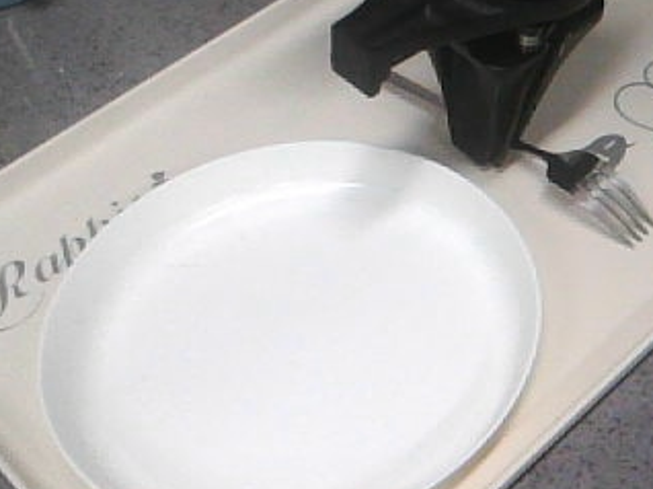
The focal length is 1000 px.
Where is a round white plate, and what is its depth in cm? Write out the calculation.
Location: (286, 344)
Edges: (44, 341), (536, 341)
Span in the image = 536 - 44 = 492 px
True span ≈ 18.1 cm
Depth = focal length * true span / span in the image = 1000 * 18.1 / 492 = 36.8 cm
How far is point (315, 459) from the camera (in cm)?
35.2
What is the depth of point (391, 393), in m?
0.36
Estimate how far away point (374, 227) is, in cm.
41.3
